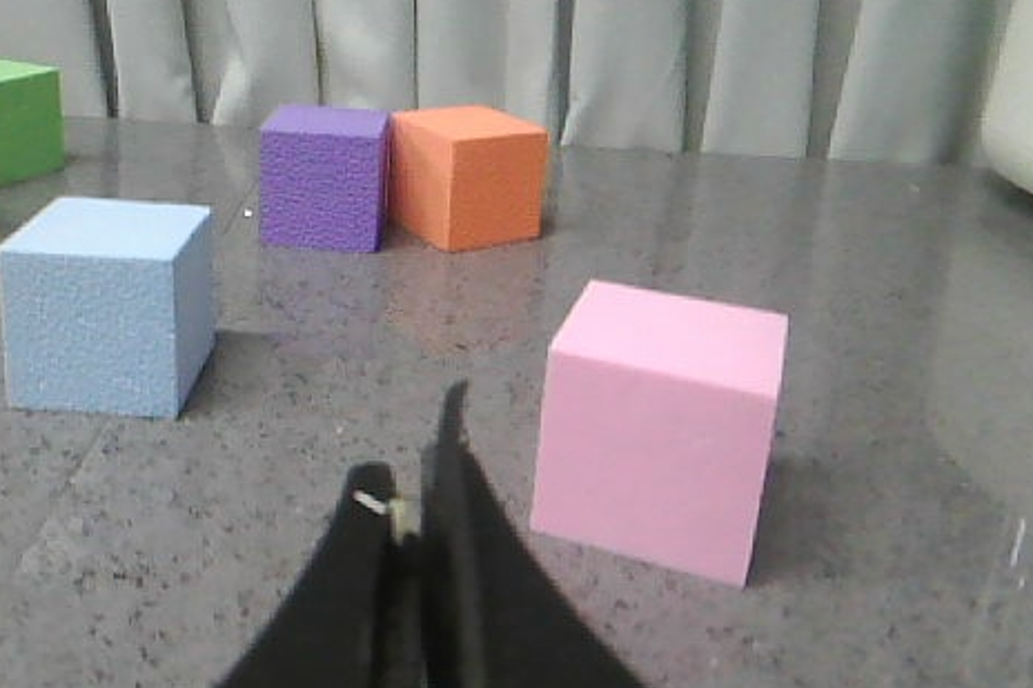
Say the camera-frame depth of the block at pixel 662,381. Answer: 29.9 centimeters from the camera.
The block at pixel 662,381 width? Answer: Looks like 6.1 centimeters.
